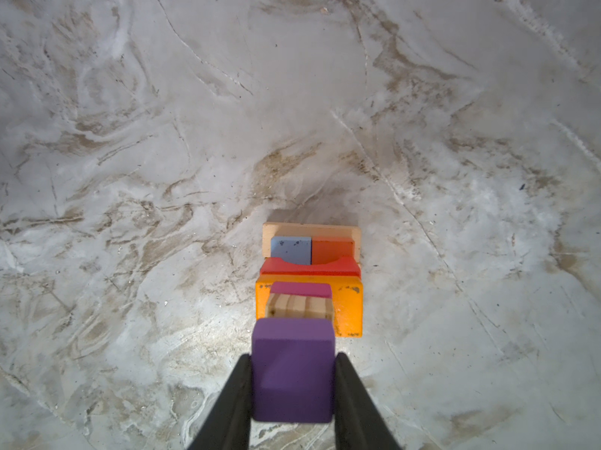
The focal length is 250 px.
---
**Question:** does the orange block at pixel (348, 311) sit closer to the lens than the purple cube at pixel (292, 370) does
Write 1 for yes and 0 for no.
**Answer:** 0

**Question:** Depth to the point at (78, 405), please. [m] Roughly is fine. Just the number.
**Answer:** 0.24

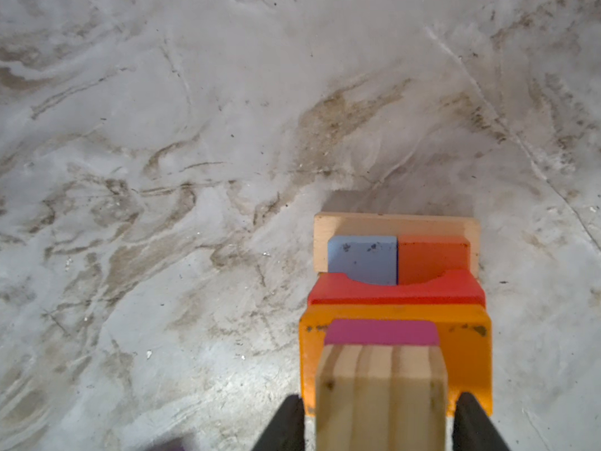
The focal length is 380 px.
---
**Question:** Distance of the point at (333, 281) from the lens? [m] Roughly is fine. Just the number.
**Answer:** 0.14

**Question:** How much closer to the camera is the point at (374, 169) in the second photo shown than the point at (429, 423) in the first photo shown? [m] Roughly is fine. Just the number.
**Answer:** 0.04

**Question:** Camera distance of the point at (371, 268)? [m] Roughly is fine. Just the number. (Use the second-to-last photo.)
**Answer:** 0.21

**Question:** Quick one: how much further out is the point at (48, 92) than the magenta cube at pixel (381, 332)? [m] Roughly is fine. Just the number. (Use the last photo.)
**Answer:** 0.11

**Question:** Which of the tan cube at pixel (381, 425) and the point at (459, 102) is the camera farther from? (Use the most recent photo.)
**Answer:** point at (459, 102)

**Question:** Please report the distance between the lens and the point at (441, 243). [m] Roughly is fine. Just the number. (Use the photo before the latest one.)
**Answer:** 0.20

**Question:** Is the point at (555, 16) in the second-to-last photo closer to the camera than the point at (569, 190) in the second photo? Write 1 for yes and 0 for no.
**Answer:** 0

